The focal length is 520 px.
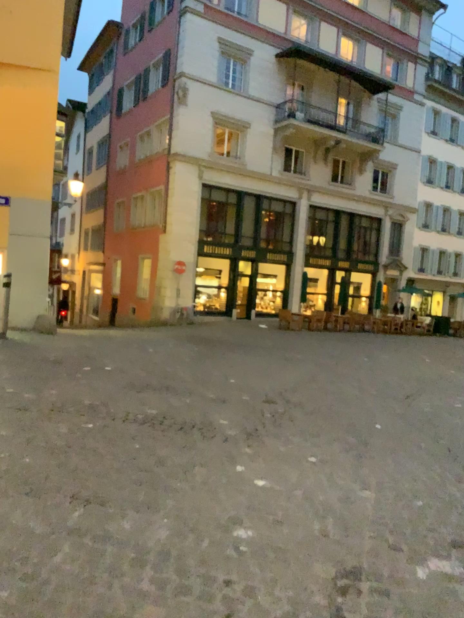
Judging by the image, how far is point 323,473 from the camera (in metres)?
3.64

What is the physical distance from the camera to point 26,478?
313 centimetres

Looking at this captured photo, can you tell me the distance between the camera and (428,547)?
2643mm

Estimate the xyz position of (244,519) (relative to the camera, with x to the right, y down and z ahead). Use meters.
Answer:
(0.07, 1.20, 2.85)

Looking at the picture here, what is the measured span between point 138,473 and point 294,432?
167 cm

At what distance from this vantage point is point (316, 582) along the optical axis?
2.31 meters

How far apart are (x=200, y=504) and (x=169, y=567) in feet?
2.17

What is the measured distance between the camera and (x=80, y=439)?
3914mm

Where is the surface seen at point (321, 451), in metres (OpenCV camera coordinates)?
(0.72, 1.19, 4.10)

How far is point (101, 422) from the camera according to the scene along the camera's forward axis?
173 inches

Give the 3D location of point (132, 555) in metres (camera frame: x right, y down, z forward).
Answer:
(-0.46, 1.18, 2.40)

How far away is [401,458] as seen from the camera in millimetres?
4012

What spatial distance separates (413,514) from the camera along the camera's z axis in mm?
3037

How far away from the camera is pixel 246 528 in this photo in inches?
108

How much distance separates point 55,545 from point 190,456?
1.44 m
